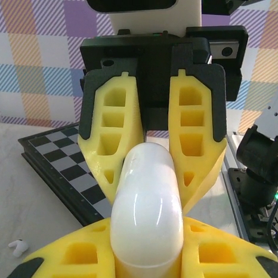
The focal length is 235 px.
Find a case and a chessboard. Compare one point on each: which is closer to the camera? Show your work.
Case: pixel (147, 209), depth: about 6.3 cm
Chessboard: pixel (60, 161), depth: about 48.6 cm
Depths: 6.3 < 48.6
Closer to the camera: case
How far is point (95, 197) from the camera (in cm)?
39.8
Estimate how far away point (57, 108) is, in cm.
76.4
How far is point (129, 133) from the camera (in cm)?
10.6
